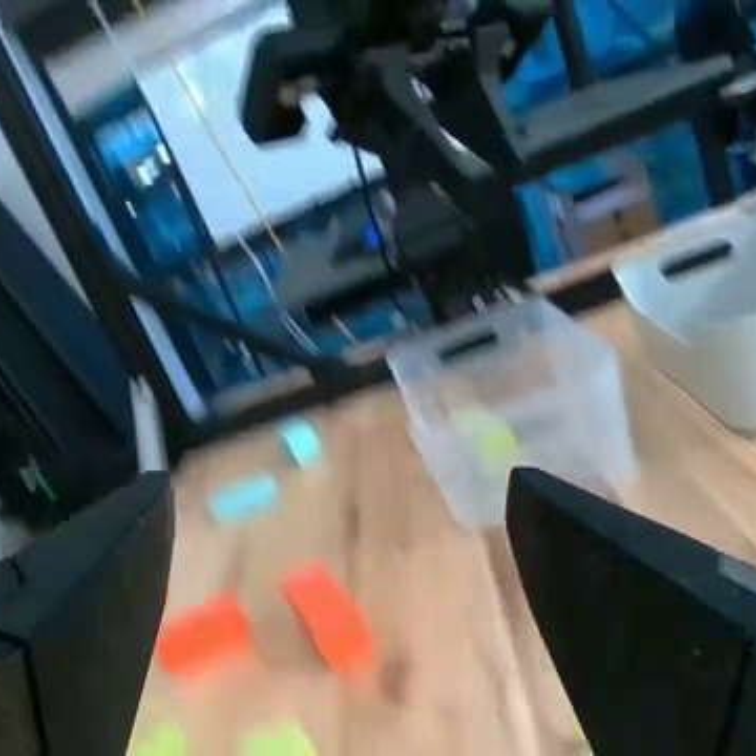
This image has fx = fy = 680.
Q1. what length is the red-orange block at (x=328, y=612)
Options: 7.1 centimetres | 10.8 centimetres
A1. 7.1 centimetres

Q2. how wide the red-orange block at (x=328, y=612) is?
Options: 5.8 centimetres | 3.2 centimetres
A2. 3.2 centimetres

Q3. Estimate the distance from the camera to the red-orange block at (x=328, y=612).
Options: 40.1 centimetres | 63.5 centimetres
A3. 40.1 centimetres

